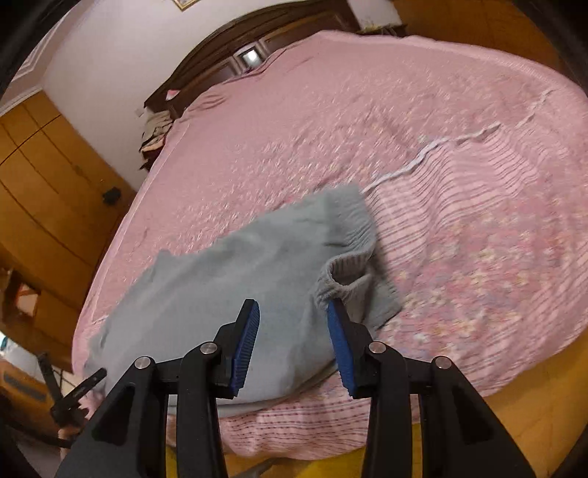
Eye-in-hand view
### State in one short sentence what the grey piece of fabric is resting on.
The grey fabric is on a bed with a pink cover.

### What depth would a depth sensor at the camera report for point x=371, y=175 (inches)?
The depth is 7.9 inches.

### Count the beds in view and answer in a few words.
One bed

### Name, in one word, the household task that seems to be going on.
Folding

